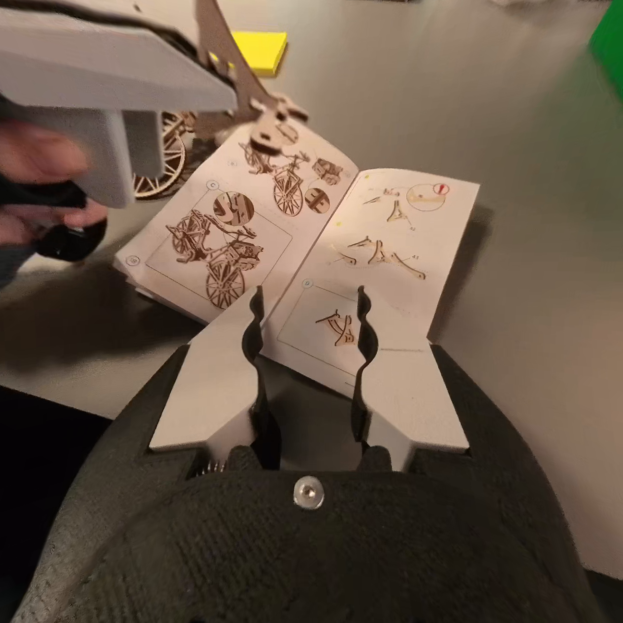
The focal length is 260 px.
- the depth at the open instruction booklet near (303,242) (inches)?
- Approx. 6.9 in
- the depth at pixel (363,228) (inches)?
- Approx. 6.9 in
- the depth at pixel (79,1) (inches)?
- Approx. 3.4 in
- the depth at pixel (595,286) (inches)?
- Approx. 6.3 in
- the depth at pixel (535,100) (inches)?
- Approx. 9.6 in
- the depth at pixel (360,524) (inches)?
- Approx. 1.8 in
